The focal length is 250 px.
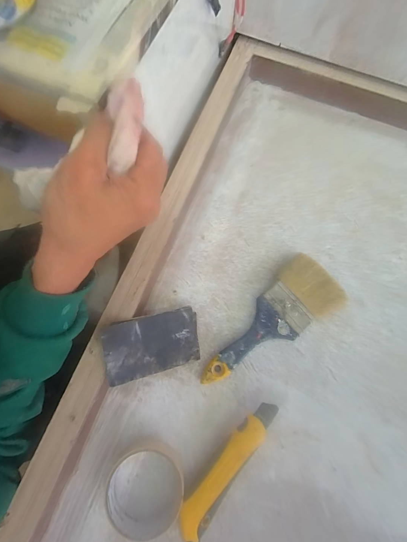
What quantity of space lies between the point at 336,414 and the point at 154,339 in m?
0.252

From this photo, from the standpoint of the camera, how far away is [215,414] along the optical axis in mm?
314

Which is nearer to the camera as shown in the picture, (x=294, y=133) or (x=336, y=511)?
(x=336, y=511)

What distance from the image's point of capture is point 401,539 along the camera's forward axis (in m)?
0.278

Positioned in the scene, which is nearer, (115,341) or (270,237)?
(115,341)

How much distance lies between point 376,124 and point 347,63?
0.114 m

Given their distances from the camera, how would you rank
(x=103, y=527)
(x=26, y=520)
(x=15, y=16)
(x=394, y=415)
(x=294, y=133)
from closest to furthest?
(x=15, y=16) < (x=26, y=520) < (x=103, y=527) < (x=394, y=415) < (x=294, y=133)

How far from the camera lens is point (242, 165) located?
1.362 ft

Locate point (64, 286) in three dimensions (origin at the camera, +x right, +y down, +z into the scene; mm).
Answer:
(-113, 13, 203)

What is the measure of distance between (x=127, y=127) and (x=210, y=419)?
0.324 metres

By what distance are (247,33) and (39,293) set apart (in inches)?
20.36

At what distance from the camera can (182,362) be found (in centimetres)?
32.0

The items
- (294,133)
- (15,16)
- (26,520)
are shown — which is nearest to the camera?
(15,16)

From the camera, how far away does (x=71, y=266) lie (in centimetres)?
19.7

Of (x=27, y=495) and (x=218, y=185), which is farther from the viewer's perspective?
(x=218, y=185)

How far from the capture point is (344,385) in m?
0.328

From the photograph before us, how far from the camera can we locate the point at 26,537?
0.248 meters

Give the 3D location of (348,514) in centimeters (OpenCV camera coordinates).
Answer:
(16.8, 28.3, 29.0)

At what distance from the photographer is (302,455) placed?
30.6 centimetres

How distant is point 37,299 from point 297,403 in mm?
317

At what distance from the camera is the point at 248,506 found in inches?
11.39

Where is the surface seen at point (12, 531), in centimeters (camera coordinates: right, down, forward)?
(-18.8, 25.7, 24.8)

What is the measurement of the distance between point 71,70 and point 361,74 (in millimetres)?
458
